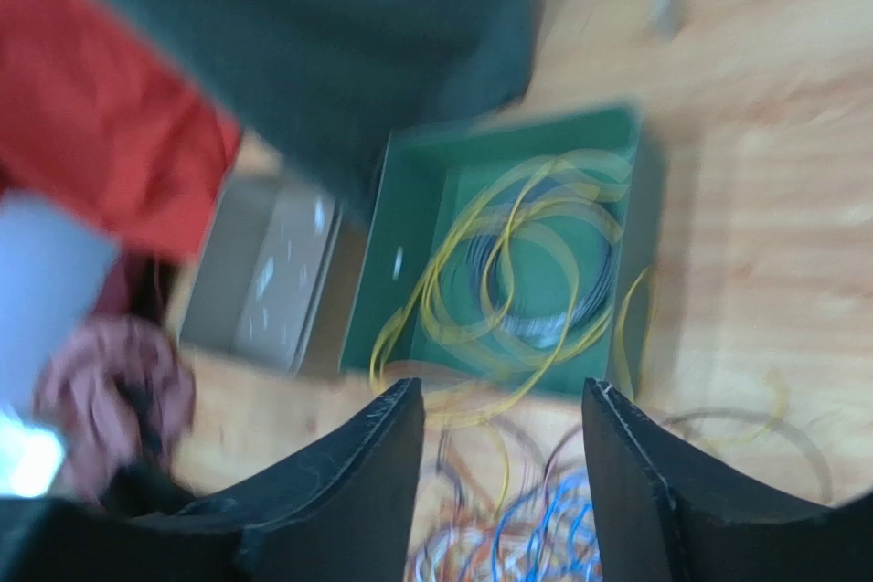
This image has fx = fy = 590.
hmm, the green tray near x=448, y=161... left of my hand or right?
left
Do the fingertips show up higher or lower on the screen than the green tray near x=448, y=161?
lower
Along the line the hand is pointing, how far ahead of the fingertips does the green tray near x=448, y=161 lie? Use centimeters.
31.6 cm
